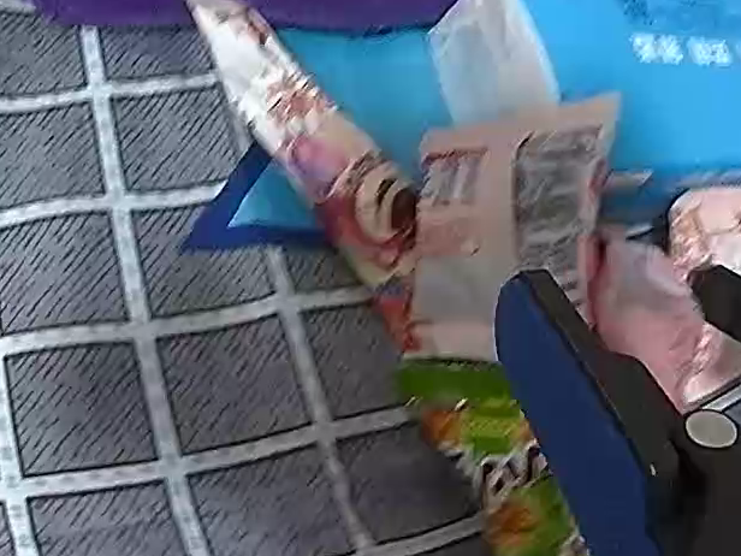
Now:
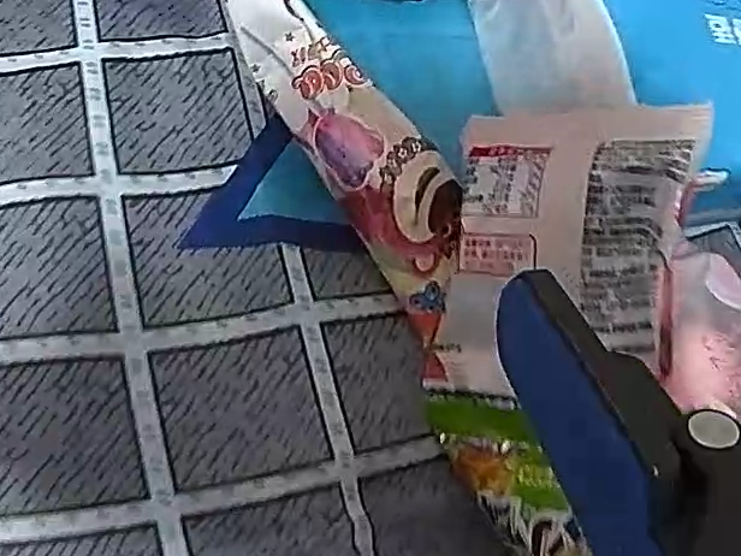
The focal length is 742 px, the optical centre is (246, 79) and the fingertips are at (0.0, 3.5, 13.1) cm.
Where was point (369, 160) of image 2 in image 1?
[336, 172]
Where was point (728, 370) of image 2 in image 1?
[669, 341]
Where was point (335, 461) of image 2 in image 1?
[314, 425]
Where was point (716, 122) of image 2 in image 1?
[627, 120]
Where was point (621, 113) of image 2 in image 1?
[542, 126]
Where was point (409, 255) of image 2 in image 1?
[374, 251]
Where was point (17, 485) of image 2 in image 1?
[49, 448]
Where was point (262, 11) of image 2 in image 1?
[241, 53]
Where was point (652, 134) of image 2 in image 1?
[564, 125]
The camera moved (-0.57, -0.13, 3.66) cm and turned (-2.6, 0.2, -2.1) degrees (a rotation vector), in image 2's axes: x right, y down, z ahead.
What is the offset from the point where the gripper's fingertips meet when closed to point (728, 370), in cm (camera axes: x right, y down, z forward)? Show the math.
Match in image 1: (669, 341)
Lens distortion: too large to triangulate
Depth ≈ 16.2 cm
Right of the camera ≈ 13.3 cm
Down from the camera ≈ 8.0 cm
From the fingertips = (right, down, depth) - fingertips = (13.3, 8.0, 16.2) - (0.0, 3.5, 13.1) = (13.3, 4.5, 3.1) cm
Between the fingers? no
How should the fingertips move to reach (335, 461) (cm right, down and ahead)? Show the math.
Match in image 1: (314, 425)
Lens distortion: too large to triangulate
Depth ≈ 15.4 cm
Right of the camera ≈ 2.0 cm
Down from the camera ≈ 8.8 cm
From the fingertips = (right, down, depth) - fingertips = (2.0, 8.8, 15.4) - (0.0, 3.5, 13.1) = (2.0, 5.3, 2.3) cm
Between the fingers? no
